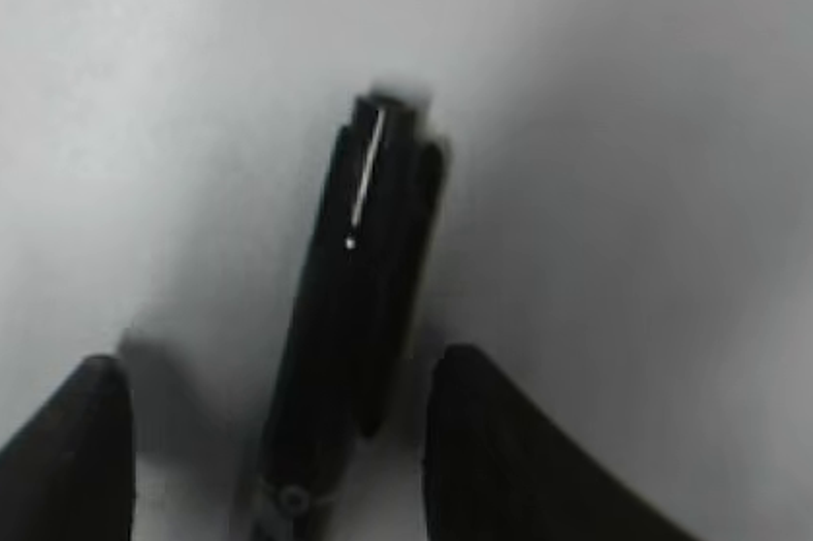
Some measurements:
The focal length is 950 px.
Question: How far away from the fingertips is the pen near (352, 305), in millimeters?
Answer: Looks like 22 millimeters.

